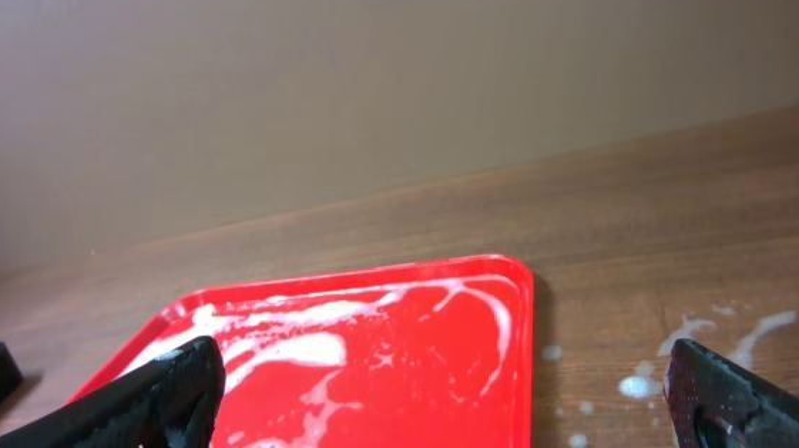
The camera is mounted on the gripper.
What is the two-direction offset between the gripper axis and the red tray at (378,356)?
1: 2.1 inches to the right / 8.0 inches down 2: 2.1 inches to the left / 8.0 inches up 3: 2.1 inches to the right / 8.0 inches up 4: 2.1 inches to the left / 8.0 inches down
4: 2.1 inches to the left / 8.0 inches down
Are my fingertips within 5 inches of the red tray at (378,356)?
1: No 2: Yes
1: No
